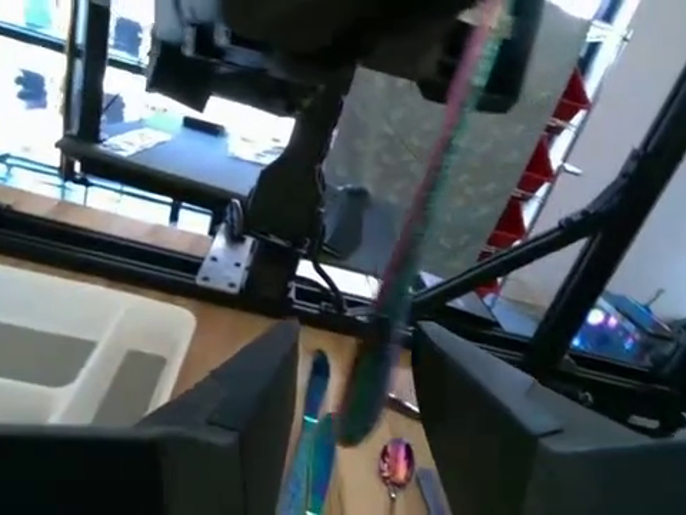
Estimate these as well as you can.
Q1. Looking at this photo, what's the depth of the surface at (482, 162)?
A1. Somewhere near 226.3cm.

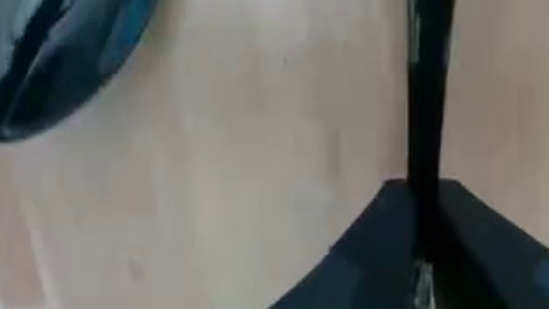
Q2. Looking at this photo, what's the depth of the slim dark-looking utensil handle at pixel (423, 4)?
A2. Somewhere near 11.6cm.

